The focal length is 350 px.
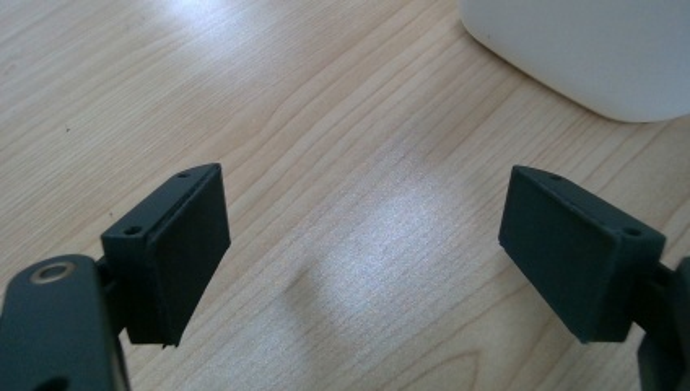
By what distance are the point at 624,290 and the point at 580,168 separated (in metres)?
0.07

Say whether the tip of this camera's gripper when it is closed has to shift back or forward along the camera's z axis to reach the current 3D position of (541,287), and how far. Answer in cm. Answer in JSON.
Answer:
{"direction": "back", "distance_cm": 2.2}

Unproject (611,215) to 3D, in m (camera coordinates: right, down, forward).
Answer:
(0.054, 0.004, 0.072)

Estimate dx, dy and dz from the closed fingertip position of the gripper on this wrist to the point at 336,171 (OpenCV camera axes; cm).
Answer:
(-0.8, -0.5, 3.6)

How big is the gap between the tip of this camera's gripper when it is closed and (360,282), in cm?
3.7

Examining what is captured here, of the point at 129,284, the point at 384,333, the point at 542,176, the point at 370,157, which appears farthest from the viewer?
the point at 370,157

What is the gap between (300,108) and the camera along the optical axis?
0.532 feet

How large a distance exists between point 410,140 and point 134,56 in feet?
0.57

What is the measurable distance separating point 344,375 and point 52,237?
0.477ft

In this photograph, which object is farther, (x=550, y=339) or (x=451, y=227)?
(x=451, y=227)

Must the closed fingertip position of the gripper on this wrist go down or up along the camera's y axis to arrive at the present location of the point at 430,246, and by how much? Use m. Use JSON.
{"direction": "down", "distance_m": 0.022}

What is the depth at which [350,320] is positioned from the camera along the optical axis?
0.12 m

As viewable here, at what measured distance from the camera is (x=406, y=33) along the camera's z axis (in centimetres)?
17.0

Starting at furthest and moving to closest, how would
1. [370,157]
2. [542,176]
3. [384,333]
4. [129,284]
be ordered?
[370,157]
[384,333]
[542,176]
[129,284]

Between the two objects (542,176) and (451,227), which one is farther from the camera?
(451,227)

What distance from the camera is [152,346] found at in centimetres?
12.5

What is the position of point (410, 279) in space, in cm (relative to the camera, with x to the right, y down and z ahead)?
(2.2, 2.8, 11.8)

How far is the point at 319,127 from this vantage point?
0.508 ft

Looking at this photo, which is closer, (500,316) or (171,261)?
(171,261)

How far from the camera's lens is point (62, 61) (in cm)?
22.1

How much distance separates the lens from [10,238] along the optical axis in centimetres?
16.3

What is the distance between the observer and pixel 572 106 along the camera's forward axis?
0.14 m

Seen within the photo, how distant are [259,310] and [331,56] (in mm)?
122

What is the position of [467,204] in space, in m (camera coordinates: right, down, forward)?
(0.044, 0.003, 0.126)

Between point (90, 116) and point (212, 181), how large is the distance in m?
0.14

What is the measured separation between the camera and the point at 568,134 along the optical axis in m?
0.13

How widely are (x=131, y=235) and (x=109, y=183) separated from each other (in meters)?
0.12
